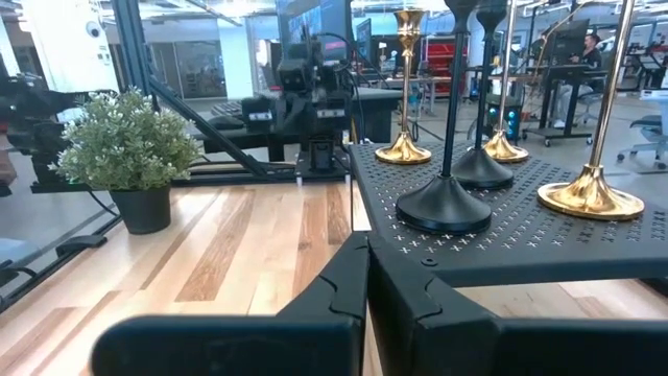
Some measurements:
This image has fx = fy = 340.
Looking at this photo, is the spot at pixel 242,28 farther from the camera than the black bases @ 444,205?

yes

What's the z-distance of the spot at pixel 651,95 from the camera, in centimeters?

roughly 441 centimeters

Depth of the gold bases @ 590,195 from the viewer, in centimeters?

roughly 24 centimeters

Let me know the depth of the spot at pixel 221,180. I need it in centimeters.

roughly 74 centimeters

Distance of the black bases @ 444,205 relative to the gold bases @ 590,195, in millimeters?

roughly 112 millimeters

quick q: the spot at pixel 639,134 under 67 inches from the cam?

no

